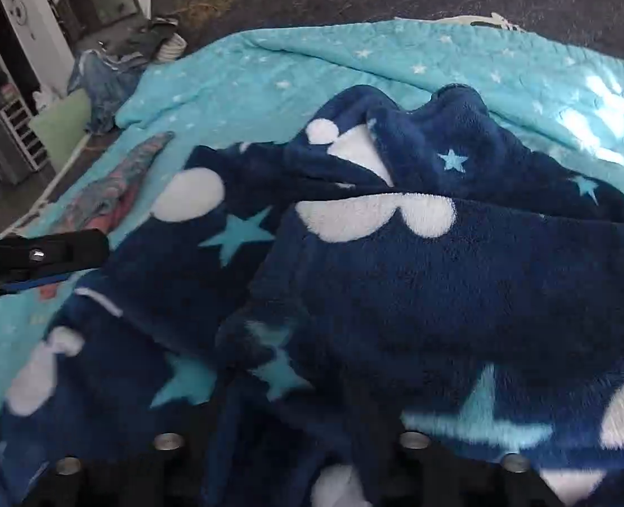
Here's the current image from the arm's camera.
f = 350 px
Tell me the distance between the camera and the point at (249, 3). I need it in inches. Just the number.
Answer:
30.7
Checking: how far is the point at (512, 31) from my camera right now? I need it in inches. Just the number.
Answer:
17.1
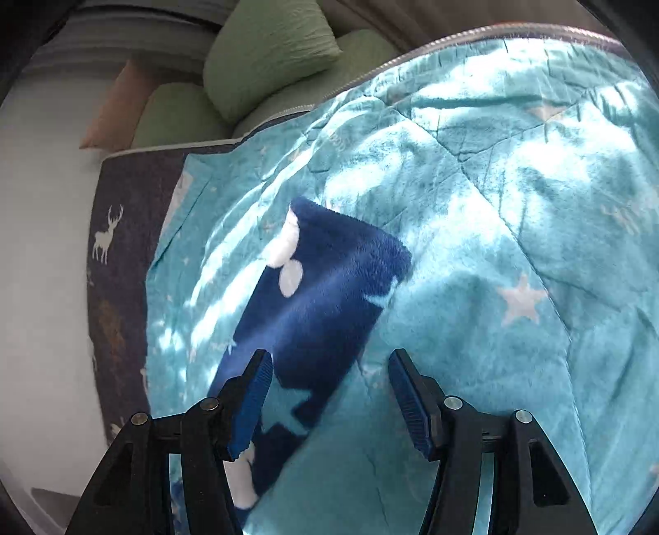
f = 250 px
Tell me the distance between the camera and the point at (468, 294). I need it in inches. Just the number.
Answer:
3.5
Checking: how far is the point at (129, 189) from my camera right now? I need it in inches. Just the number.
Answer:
22.8
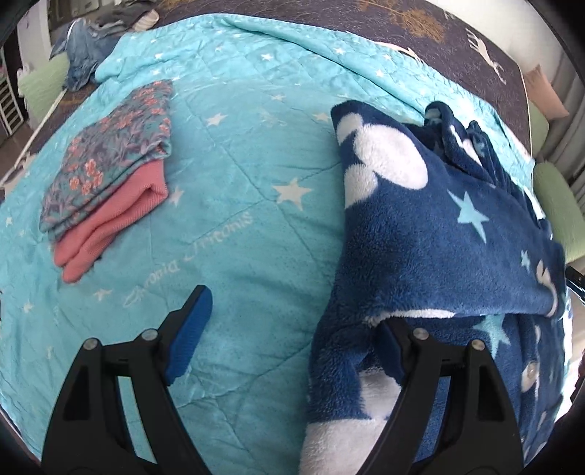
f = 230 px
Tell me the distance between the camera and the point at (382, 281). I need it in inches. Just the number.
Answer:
3.6
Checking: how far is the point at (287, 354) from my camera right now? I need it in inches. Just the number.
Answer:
3.8
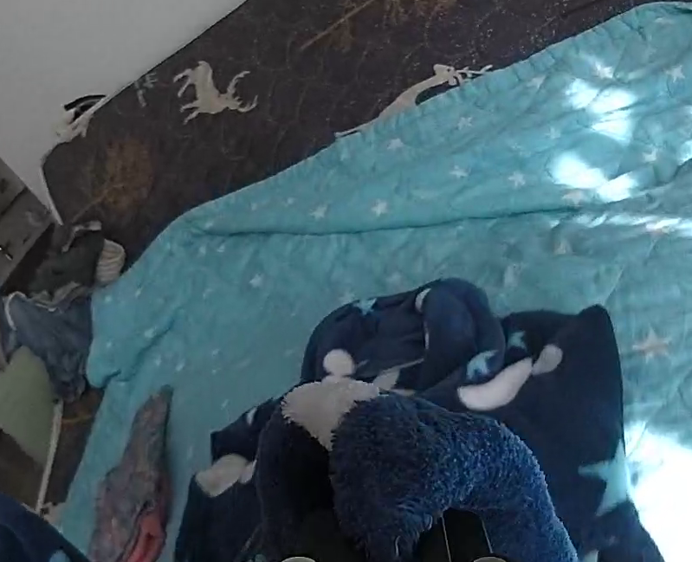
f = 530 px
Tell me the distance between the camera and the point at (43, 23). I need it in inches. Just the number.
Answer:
47.6
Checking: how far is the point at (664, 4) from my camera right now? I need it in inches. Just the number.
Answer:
22.4
